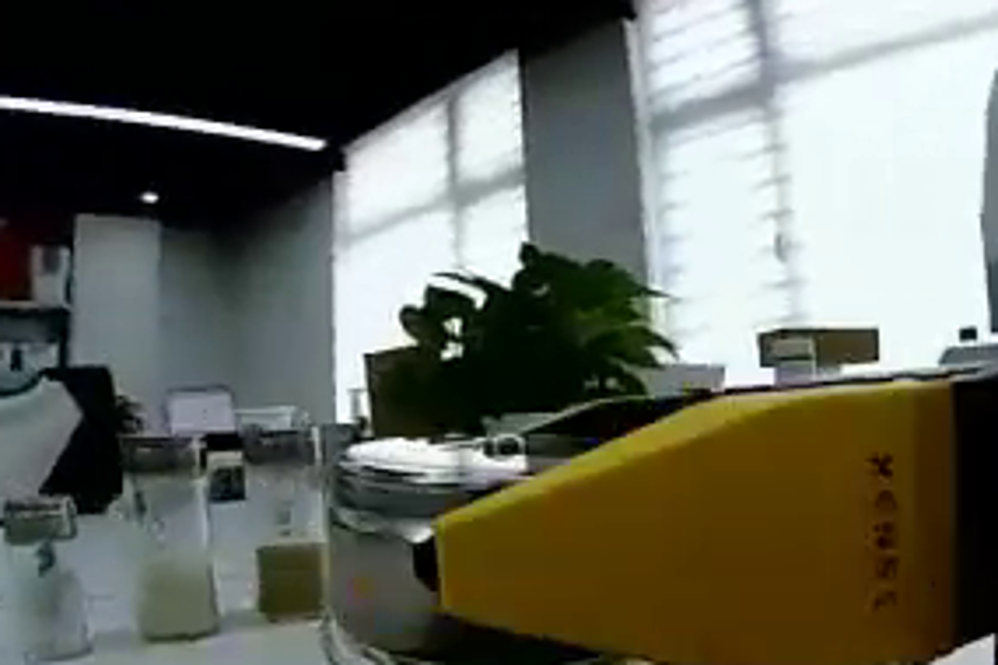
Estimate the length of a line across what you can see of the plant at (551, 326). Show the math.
Real size ≈ 39.2 cm
Endpoints: (389, 366), (647, 303)
Size in pixels = √((647 − 389)² + (366 − 303)²) = 266 px
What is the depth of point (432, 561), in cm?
6.5
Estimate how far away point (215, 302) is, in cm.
532.2
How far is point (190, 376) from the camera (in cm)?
507.5
